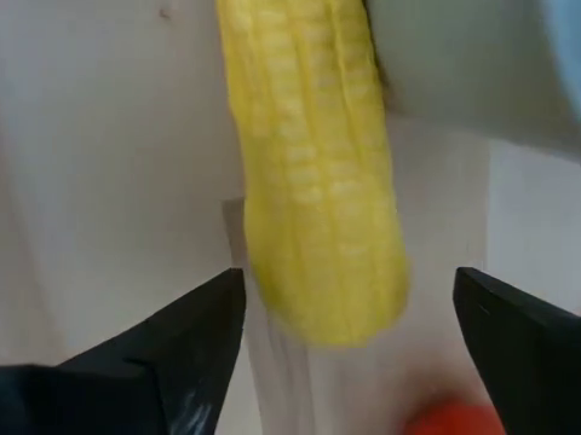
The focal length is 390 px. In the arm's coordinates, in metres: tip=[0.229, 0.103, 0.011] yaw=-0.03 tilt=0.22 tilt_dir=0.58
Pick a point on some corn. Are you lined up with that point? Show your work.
Corn: pixel (315, 181)
Going straight down, the gripper lands at: (350, 289)
Gap right in the picture: about -0.013 m
Gap up in the picture: about 0.033 m
Picture right, in the arm's axes = (cos(yaw), sin(yaw)) = (cos(-0.03), sin(-0.03)) = (1.000, -0.030)
Picture up, in the arm's axes = (-sin(yaw), cos(yaw)) = (0.030, 1.000)
Move = gap right * picture right + gap up * picture up = -0.013 * (1.000, -0.030) + 0.033 * (0.030, 1.000) = (-0.012, 0.033) m
Target = tip + move = (0.229, 0.103) + (-0.012, 0.033) = (0.217, 0.136) m
Length of the move = sqrt((-0.012)^2 + 0.033^2) = 0.035 m
Lined up (within 0.02 m)? 0.035 >= 0.02, so no
